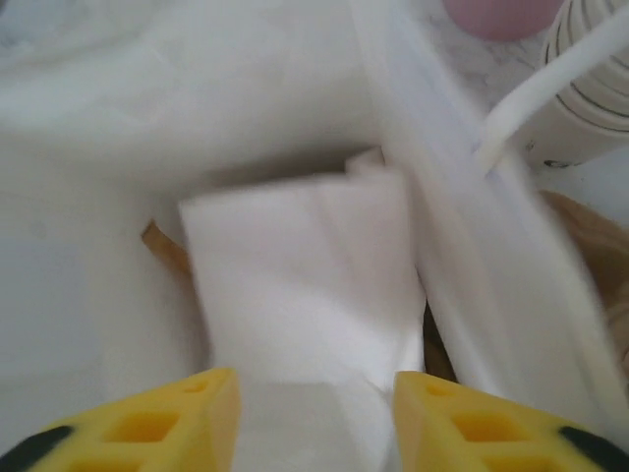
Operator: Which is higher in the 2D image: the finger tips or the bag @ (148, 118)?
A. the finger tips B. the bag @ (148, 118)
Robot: B. the bag @ (148, 118)
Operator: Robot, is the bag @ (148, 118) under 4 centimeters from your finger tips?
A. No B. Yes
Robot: A. No
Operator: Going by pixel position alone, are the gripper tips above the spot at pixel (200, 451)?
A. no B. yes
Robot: B. yes
